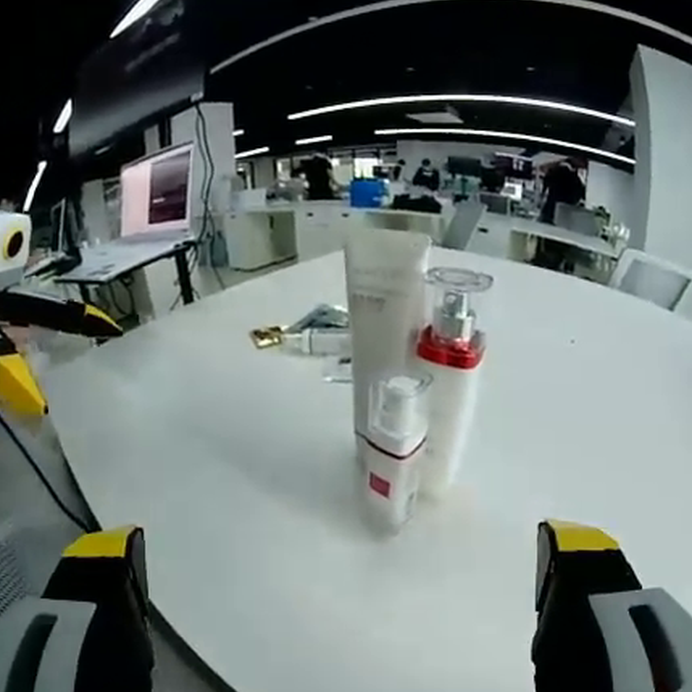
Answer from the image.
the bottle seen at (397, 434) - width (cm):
3.2
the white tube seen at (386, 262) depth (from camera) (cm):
19.3
